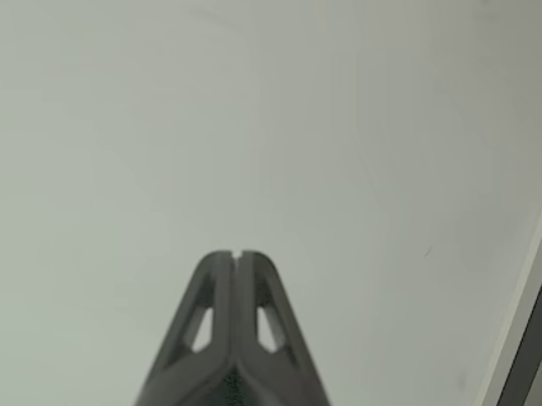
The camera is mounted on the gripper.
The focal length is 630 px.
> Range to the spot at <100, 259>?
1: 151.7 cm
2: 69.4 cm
2: 69.4 cm
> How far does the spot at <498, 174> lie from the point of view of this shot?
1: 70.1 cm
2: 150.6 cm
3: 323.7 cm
1: 70.1 cm
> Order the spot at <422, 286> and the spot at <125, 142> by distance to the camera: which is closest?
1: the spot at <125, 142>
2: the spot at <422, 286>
1: the spot at <125, 142>
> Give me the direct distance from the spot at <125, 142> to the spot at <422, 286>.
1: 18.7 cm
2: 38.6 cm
2: 38.6 cm
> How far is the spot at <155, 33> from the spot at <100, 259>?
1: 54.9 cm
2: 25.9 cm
2: 25.9 cm
